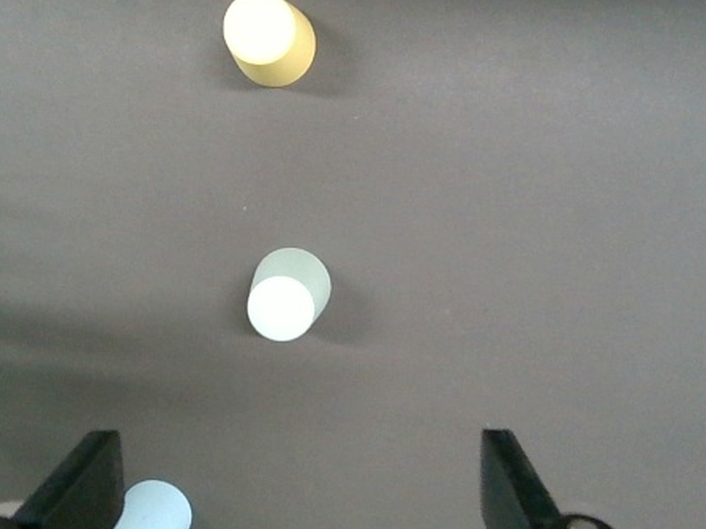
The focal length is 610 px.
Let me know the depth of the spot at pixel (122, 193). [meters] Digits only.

0.582

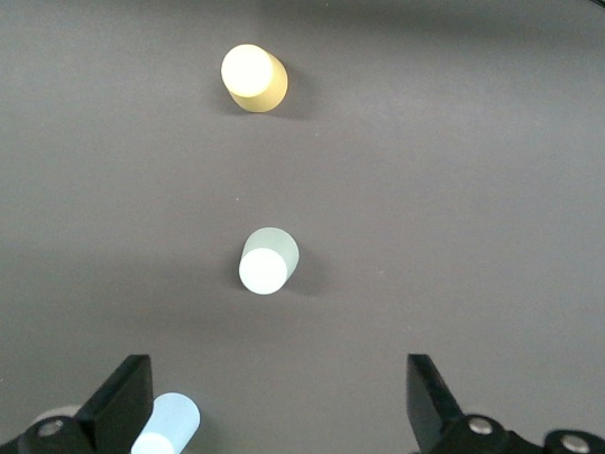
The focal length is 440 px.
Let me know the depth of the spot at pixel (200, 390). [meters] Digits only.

0.635

